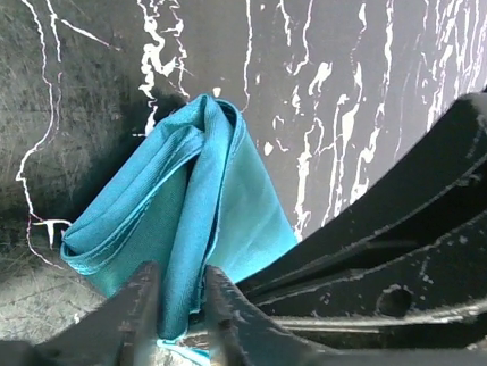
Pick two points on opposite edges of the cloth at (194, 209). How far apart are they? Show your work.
True size ≈ 8.2 cm
Edges: (97, 288), (259, 158)
Size in pixels = √((259 − 97)² + (288 − 158)²) = 208 px
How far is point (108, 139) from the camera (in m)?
0.153
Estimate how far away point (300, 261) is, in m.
0.145
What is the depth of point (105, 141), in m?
0.153
